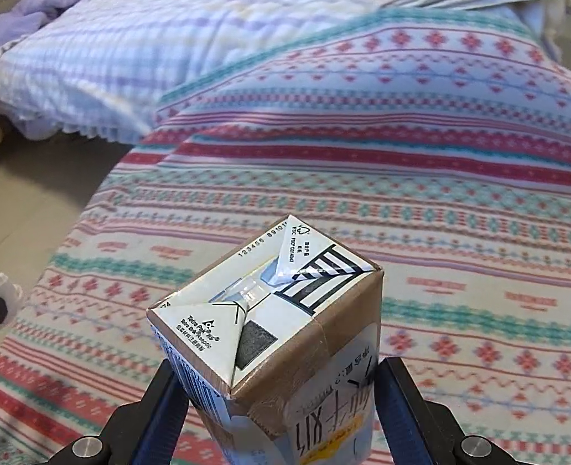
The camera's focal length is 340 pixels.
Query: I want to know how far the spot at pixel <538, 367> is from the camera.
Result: Approximately 0.19 m
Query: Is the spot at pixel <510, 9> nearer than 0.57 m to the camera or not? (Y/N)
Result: Y
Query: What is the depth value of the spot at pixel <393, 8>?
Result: Approximately 0.27 m
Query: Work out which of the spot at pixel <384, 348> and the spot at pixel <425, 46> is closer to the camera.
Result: The spot at pixel <384, 348>
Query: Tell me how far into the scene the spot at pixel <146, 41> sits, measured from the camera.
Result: Approximately 0.50 m
